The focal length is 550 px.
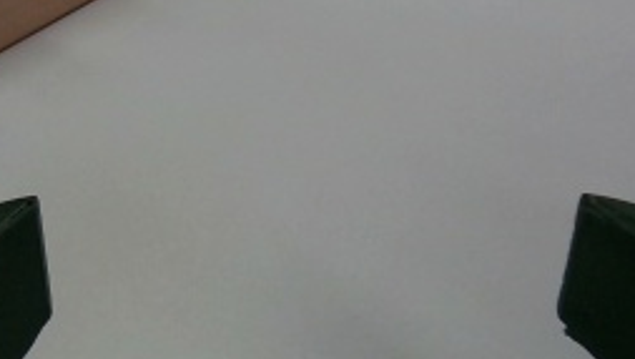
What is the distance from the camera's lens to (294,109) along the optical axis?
0.289 m

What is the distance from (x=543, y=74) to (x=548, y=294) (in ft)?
0.426

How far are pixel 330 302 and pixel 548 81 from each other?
15.9 cm

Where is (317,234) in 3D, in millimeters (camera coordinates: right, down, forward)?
(-1, 22, 224)

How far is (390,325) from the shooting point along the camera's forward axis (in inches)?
7.50

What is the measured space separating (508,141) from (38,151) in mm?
246

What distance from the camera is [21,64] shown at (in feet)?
1.254

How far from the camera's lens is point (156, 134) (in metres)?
0.291

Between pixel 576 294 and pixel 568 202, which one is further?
pixel 568 202

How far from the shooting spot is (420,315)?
7.55 inches

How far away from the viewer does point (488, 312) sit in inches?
7.49

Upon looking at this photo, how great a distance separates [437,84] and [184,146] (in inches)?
5.29

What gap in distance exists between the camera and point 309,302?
201 millimetres

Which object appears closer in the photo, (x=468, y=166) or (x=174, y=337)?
(x=174, y=337)

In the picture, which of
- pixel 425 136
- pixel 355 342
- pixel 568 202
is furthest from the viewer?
pixel 425 136

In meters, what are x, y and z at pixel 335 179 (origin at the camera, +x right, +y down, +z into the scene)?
(0.007, 0.000, 0.245)

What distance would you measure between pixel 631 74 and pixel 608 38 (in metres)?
0.033

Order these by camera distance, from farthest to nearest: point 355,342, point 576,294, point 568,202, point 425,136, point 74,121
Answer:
point 74,121
point 425,136
point 568,202
point 355,342
point 576,294

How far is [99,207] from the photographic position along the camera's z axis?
0.254 m

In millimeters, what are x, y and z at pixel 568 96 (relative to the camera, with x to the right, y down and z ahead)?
(114, -38, 265)

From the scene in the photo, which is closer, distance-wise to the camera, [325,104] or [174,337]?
[174,337]

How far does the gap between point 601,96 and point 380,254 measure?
5.21 inches

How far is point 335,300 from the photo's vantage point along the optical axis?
0.657 feet
